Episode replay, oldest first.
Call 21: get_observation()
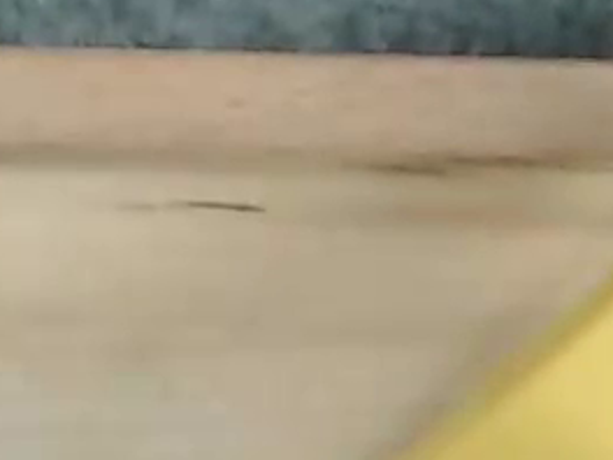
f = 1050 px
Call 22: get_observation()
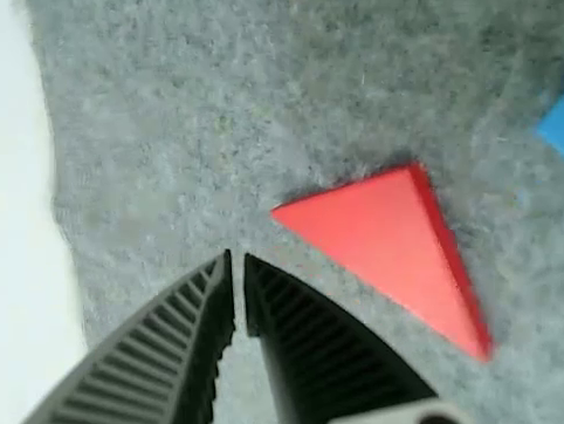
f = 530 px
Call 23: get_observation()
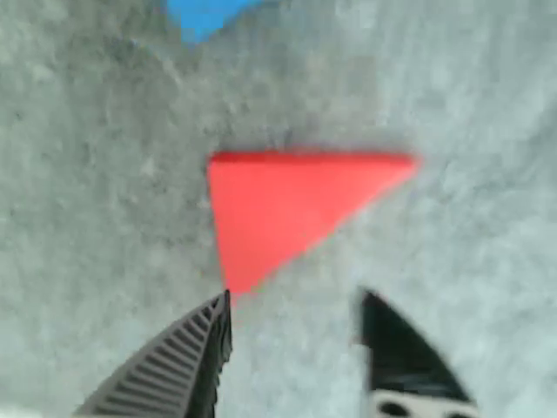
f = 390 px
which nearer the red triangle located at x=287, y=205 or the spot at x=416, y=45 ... The spot at x=416, y=45.
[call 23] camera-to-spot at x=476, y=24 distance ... 4.1 inches.
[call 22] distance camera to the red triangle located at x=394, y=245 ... 6.7 inches.
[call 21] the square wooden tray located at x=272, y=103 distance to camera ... 4.0 inches.
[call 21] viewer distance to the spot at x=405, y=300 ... 4.5 inches.
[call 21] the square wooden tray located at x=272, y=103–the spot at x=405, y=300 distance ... 1.1 inches.
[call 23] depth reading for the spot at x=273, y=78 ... 4.7 inches.
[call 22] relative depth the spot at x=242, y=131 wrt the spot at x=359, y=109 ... 1.4 inches.
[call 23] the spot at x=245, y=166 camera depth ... 5.3 inches.
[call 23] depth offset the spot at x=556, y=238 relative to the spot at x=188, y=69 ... 0.8 inches.
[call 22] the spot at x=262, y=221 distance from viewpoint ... 8.0 inches.
